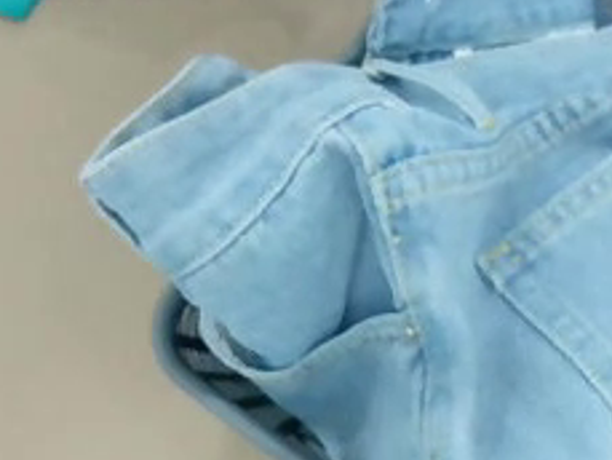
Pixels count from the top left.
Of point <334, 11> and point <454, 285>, point <334, 11> is lower.
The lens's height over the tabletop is 0.459 m.
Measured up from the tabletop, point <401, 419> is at 0.156 m.
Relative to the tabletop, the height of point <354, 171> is 0.182 m.
